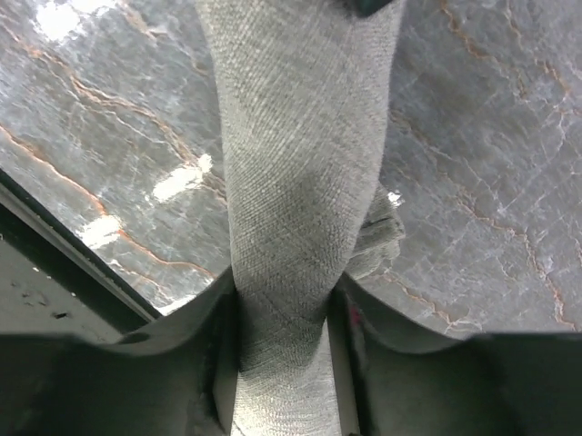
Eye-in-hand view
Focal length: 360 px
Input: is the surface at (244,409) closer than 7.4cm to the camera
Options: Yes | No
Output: No
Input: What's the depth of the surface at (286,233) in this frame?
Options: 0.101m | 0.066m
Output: 0.101m
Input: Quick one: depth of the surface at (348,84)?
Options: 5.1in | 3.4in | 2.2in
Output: 3.4in
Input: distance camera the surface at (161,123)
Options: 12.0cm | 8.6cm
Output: 12.0cm
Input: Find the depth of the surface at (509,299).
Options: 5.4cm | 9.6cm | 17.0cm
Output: 17.0cm
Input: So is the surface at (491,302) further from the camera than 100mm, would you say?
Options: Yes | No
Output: Yes
